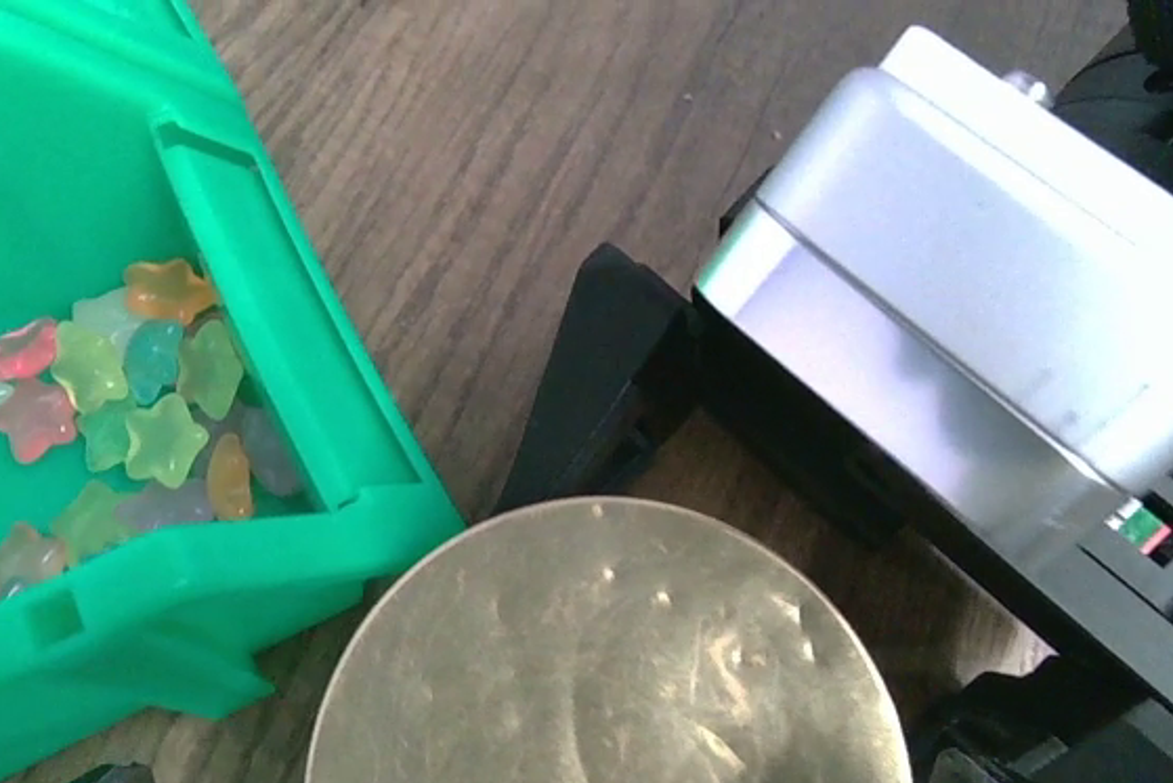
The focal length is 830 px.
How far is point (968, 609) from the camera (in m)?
0.188
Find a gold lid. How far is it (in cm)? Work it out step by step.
Pixel: (607, 767)
Opposite edges: (311, 752), (905, 752)
Apparent size = 905 - 311 = 594 px
Actual size: about 8.1 cm
Depth = focal length * actual size / apparent size = 830 * 8.1 / 594 = 11.3 cm
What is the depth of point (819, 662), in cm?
11.6
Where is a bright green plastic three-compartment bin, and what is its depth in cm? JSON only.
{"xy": [53, 145], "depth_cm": 15.6}
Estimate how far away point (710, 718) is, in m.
0.115
